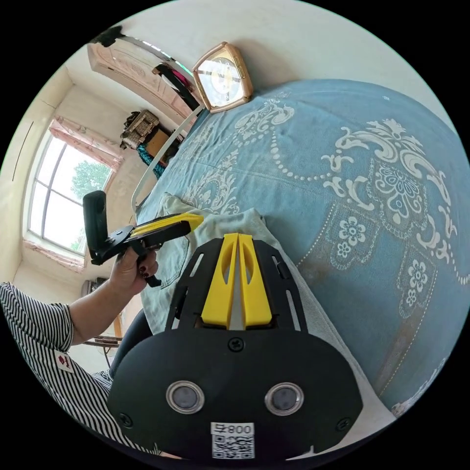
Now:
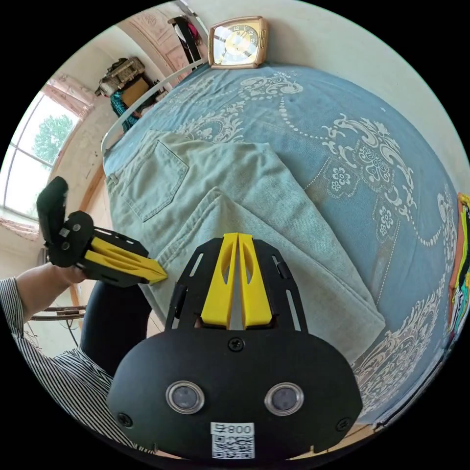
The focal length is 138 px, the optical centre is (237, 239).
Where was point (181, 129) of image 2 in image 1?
[188, 193]
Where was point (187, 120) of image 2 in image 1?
[192, 181]
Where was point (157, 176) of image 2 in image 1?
[170, 245]
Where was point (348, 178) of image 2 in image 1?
[362, 231]
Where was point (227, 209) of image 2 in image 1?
hidden
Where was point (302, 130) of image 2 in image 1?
[298, 173]
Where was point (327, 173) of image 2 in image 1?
[332, 231]
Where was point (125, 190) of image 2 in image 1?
hidden
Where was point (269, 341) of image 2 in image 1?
on the gripper
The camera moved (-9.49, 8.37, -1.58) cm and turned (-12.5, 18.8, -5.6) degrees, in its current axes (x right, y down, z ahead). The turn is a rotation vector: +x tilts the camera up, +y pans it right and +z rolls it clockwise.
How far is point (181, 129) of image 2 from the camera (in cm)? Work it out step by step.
Same point in image 1: (188, 193)
Lens distortion: too large to triangulate
Depth by eye ≈ 33.4 cm
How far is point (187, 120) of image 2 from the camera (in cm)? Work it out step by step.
Same point in image 1: (192, 181)
Lens distortion: too large to triangulate
Depth by eye ≈ 33.8 cm
